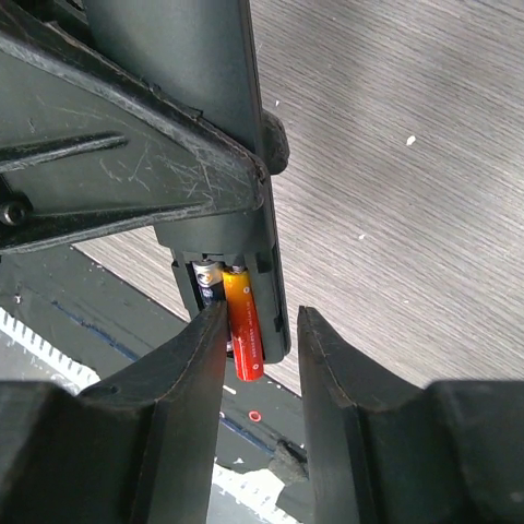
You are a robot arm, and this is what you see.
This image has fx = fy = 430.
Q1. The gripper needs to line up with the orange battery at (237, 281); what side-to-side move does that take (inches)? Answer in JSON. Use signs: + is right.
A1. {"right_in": -0.3}

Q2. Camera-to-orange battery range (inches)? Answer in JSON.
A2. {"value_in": 5.4}

